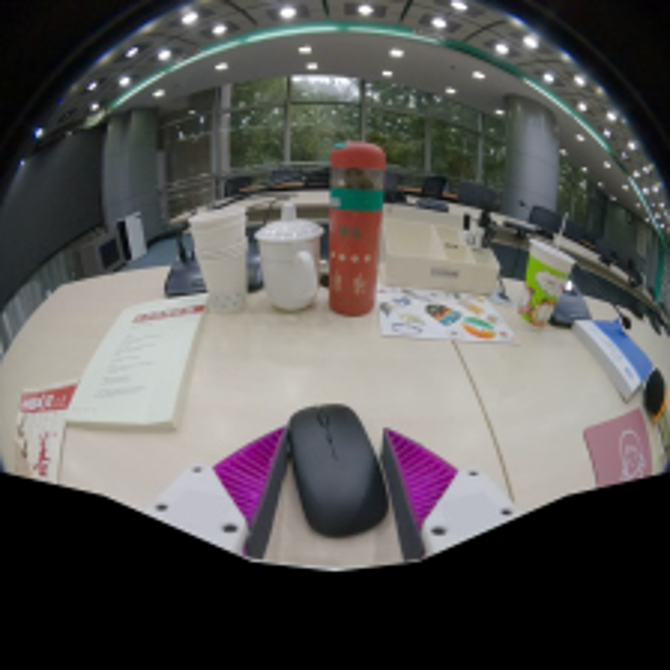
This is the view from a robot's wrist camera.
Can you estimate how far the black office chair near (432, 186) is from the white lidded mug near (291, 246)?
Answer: 2717mm
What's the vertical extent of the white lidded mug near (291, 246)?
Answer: 120mm
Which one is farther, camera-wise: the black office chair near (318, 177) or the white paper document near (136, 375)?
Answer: The black office chair
